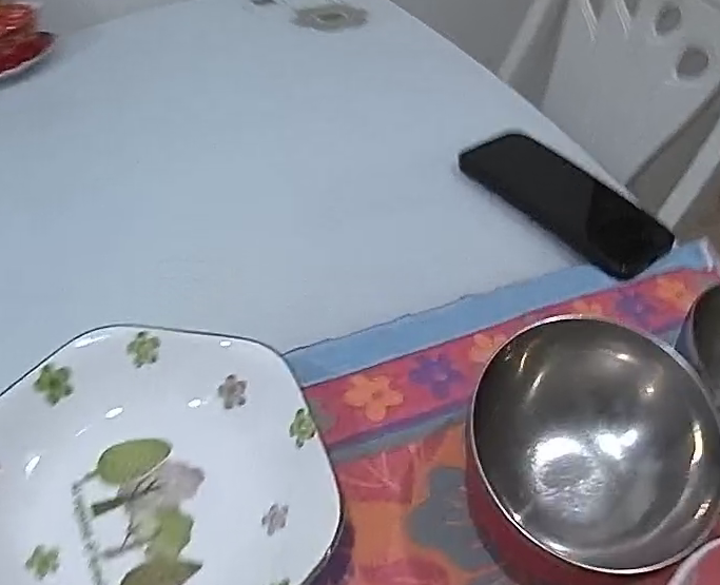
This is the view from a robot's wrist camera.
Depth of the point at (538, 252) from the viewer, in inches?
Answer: 17.0 in
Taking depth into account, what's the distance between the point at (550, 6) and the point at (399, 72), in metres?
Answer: 0.353 m
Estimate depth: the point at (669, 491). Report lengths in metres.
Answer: 0.259 m
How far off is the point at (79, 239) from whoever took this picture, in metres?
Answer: 0.438 m
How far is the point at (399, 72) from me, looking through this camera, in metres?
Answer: 0.611 m
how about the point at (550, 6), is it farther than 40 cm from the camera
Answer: yes
